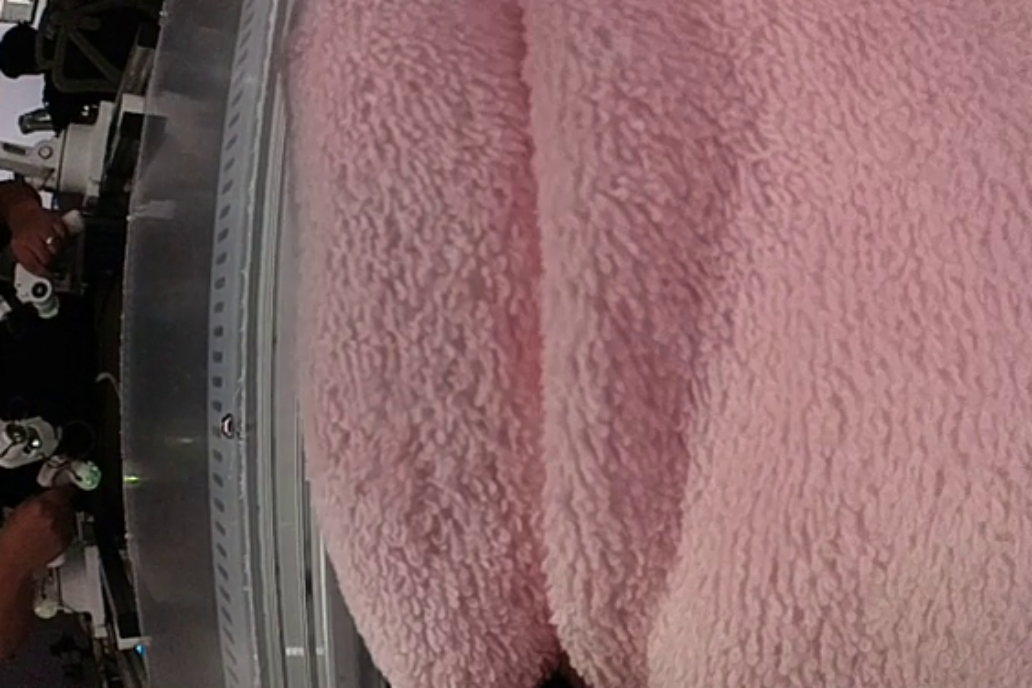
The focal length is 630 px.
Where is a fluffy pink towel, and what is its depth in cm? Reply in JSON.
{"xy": [419, 304], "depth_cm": 7.2}
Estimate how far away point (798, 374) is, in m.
0.062
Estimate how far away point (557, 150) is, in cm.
7.0
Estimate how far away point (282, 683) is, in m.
0.212
